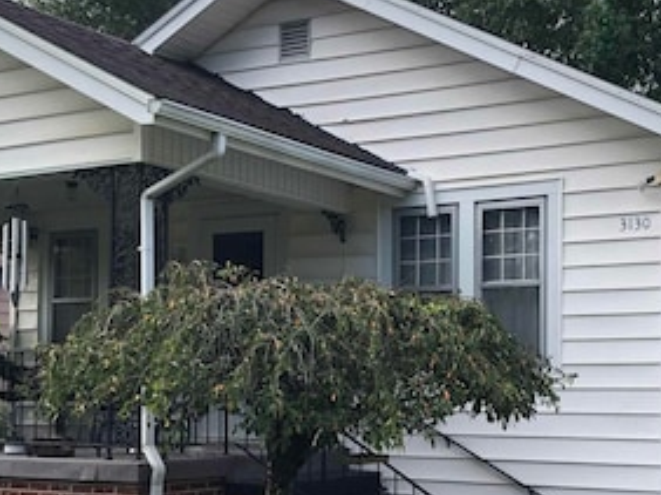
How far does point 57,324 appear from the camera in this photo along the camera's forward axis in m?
12.1

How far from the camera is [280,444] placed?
22.4 ft

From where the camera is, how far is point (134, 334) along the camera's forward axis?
654cm

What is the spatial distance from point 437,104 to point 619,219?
200 centimetres

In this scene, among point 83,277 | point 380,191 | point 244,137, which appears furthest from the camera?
point 83,277

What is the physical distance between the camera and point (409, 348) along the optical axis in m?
6.43

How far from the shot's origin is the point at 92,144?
332 inches

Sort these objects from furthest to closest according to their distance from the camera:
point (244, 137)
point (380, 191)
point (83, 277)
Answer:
1. point (83, 277)
2. point (380, 191)
3. point (244, 137)

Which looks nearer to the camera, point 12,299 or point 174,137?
point 174,137

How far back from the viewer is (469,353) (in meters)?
6.54

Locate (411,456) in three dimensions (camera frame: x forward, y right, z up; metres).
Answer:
(9.72, 0.67, -1.74)

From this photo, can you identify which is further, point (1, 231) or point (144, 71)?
point (1, 231)

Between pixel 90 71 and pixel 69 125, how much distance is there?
0.73 m

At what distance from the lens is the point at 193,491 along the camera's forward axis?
8.26 meters

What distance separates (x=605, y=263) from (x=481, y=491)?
6.85 feet

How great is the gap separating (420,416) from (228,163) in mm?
3039

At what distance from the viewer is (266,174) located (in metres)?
9.23

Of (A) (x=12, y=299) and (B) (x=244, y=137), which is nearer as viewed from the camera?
(B) (x=244, y=137)

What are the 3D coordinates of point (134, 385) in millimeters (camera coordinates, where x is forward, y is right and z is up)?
(6576, -1067, -764)

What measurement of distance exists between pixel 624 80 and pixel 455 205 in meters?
16.2

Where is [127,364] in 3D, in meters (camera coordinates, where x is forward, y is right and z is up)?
(6.49, -1.09, -0.64)

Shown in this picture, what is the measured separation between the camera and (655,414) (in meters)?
8.71

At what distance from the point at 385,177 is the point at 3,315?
9.95m
